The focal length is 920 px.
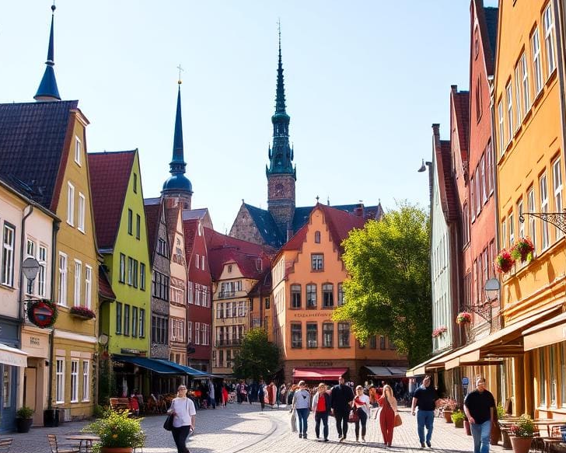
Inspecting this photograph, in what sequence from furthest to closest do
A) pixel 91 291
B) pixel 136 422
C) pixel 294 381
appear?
pixel 294 381
pixel 91 291
pixel 136 422

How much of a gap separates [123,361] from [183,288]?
18.3 metres

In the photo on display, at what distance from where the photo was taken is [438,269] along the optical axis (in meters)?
47.0

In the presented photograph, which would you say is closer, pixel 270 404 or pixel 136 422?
pixel 136 422

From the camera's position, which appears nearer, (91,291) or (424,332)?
(91,291)

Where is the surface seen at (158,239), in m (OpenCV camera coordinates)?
(-7.43, 0.79, 55.02)

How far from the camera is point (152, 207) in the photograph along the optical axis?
54.7m

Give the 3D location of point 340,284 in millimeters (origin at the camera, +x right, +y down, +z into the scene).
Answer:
(4949, 5052, 79521)

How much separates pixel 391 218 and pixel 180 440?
143 ft

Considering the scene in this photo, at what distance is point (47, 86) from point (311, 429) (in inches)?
1323

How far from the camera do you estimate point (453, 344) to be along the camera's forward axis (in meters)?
40.1

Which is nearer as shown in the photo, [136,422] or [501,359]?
[136,422]

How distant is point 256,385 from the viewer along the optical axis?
7881 centimetres

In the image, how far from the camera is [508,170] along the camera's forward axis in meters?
25.1

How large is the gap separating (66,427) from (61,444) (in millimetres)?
8847

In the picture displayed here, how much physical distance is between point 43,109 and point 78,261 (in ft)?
20.1

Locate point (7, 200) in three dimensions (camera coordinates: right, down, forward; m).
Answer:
(-8.25, -0.77, 27.49)

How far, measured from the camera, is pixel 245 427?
108 ft

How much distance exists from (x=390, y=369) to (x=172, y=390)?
25875 mm

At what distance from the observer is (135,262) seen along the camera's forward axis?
48.5 meters

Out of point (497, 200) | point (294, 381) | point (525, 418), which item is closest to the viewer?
point (525, 418)

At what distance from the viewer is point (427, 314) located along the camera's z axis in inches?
2239

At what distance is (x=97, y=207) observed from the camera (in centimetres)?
4494
